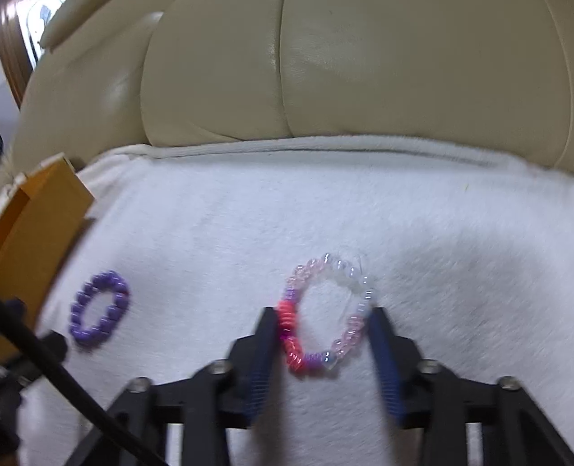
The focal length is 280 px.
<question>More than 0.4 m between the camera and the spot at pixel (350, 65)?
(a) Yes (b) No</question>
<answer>b</answer>
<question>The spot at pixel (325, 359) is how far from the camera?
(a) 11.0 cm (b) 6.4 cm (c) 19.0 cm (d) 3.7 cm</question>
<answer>a</answer>
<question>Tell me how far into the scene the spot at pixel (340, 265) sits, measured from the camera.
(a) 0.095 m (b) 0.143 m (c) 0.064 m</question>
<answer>b</answer>
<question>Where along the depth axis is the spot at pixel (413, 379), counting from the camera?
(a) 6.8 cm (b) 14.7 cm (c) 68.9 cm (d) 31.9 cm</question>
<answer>a</answer>
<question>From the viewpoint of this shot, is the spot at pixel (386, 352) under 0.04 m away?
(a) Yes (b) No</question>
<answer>b</answer>
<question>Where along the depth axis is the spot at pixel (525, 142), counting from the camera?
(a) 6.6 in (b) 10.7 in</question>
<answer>a</answer>
